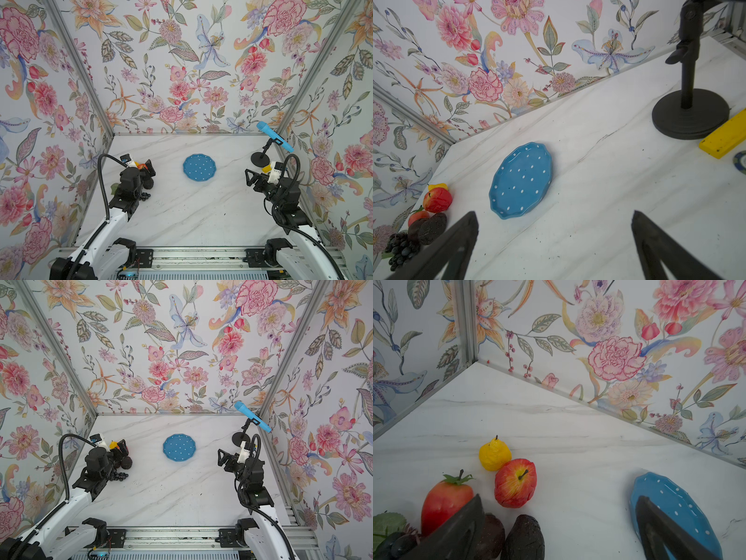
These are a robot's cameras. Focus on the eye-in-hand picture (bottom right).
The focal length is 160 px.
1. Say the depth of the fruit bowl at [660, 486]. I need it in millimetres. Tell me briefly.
The fruit bowl at [660, 486] sits about 381 mm away.
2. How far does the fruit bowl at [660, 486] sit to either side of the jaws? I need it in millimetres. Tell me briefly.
Approximately 244 mm right.
